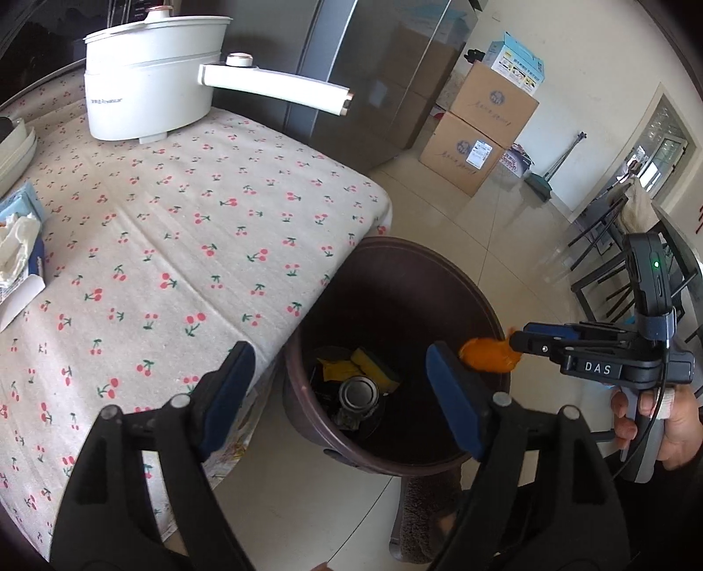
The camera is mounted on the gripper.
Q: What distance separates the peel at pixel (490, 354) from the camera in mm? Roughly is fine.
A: 223
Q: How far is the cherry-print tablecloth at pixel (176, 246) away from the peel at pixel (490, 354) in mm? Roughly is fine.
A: 296
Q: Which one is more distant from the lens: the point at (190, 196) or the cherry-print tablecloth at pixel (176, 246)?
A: point at (190, 196)
